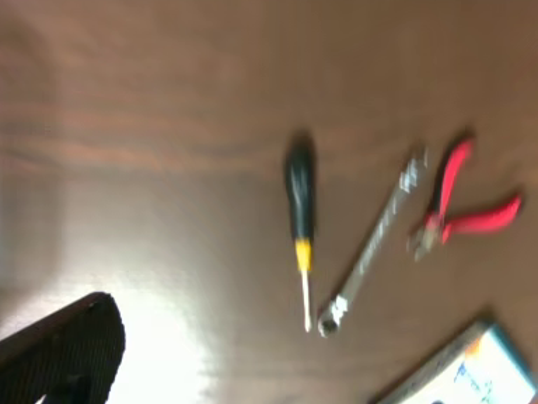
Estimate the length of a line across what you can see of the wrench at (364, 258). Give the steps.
Physical span ≈ 17.4 cm
Endpoints: (322, 334), (426, 151)
Span in pixels = sqrt((426 - 322)^2 + (334 - 151)^2) = 210 px
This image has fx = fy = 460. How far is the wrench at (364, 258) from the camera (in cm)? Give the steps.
Depth = focal length * physical span / span in pixels = 460 * 17.4 / 210 = 38.1 cm
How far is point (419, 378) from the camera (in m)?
0.382
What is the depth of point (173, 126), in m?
0.347
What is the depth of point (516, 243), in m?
0.397
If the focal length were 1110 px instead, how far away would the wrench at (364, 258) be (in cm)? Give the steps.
Depth = focal length * physical span / span in pixels = 1110 * 17.4 / 210 = 92.0 cm
